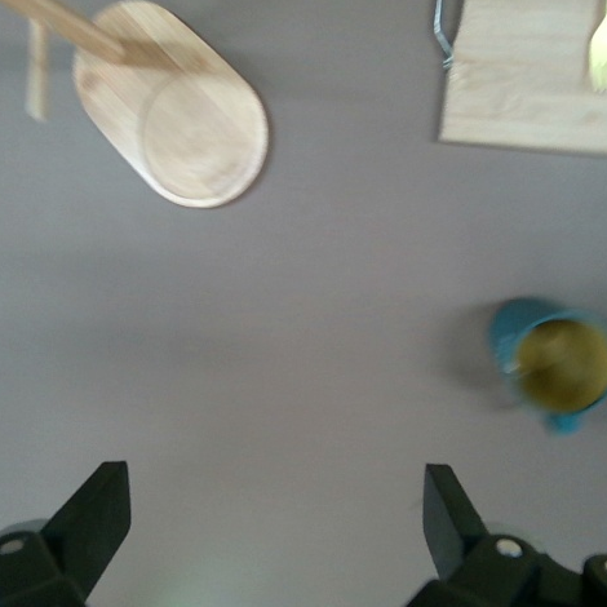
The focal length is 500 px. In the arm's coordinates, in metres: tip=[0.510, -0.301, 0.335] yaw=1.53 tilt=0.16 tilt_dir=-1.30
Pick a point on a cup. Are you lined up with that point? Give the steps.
Cup: at (557, 358)
Where the gripper would land: (349, 317)
Offset right in the image ~ 0.193 m
Offset up in the image ~ -0.035 m
Image right, in the arm's axes = (cos(yaw), sin(yaw)) = (cos(1.53), sin(1.53)) = (0.041, 0.999)
Image up, in the arm's axes = (-sin(yaw), cos(yaw)) = (-0.999, 0.041)
Move = offset right * image right + offset up * image up = 0.193 * (0.041, 0.999) + (-0.035) * (-0.999, 0.041) = (0.043, 0.191) m
Target = tip + move = (0.510, -0.301) + (0.043, 0.191) = (0.553, -0.110) m
Length of the move = sqrt(0.043**2 + 0.191**2) = 0.196 m
Lined up (within 0.02 m)? 0.196 >= 0.02, so no
